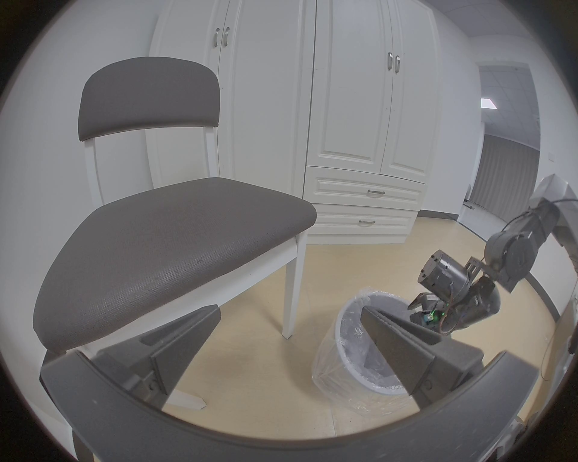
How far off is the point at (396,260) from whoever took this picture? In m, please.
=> 0.817 m
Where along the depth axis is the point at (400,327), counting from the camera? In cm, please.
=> 6.0 cm
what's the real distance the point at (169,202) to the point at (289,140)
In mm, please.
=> 570 mm
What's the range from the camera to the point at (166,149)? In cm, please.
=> 56.9 cm
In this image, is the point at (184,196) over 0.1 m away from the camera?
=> yes
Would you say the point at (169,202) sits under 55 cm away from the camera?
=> yes
